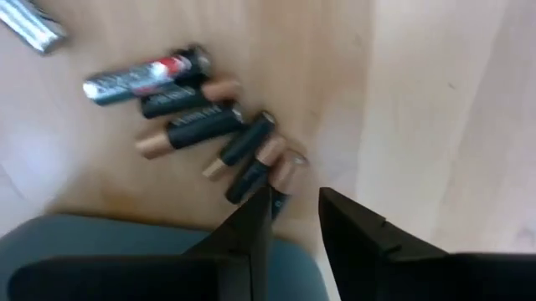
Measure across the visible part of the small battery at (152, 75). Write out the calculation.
Real size ≈ 5.1 cm
Edges: (87, 96), (208, 58)
Size in pixels = √((208 − 87)² + (96 − 58)²) = 127 px
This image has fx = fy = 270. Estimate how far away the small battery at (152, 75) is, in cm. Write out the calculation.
Distance = focal length × real size ÷ size in pixels = 270 × 5.1 ÷ 127 = 10.8 cm
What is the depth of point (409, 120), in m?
0.116
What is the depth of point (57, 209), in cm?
15.7
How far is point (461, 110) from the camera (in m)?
0.112
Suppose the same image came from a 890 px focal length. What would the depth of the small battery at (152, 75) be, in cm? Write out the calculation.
Distance = focal length × real size ÷ size in pixels = 890 × 5.1 ÷ 127 = 35.7 cm
